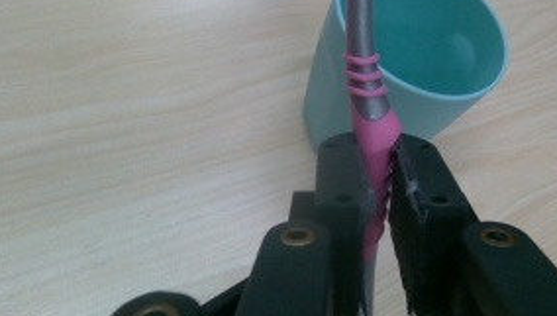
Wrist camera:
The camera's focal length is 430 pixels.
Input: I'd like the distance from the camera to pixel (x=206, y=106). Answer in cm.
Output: 26.1 centimeters.
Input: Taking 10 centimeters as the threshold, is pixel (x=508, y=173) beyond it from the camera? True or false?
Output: True.
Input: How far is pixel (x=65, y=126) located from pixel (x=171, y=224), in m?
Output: 0.078 meters.
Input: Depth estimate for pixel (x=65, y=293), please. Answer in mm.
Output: 208 millimeters.
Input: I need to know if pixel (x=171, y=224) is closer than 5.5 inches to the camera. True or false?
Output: False.
